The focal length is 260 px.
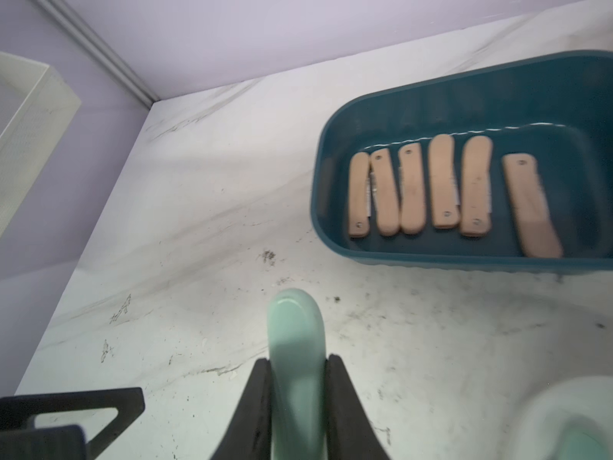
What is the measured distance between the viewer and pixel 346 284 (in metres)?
0.272

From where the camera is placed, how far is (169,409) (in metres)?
0.290

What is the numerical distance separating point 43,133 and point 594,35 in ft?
2.250

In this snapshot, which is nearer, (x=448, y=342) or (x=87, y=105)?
(x=448, y=342)

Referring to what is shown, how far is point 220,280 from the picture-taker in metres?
0.333

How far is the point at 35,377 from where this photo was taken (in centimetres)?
39.4

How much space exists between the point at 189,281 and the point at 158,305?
5.7 centimetres

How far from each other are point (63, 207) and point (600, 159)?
73.5 cm

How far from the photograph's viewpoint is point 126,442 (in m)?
0.295

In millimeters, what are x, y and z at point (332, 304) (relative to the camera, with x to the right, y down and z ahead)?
(26, 71, 269)

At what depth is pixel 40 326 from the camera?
436mm

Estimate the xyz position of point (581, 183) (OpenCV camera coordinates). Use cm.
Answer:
(23.2, -3.7, 22.8)

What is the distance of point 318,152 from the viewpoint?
263mm

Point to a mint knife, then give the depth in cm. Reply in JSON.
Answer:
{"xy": [292, 326], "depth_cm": 9.3}

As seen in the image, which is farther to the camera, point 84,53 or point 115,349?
point 84,53

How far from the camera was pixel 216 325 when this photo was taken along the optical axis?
1.015ft

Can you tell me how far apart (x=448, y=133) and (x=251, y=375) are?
0.300 metres
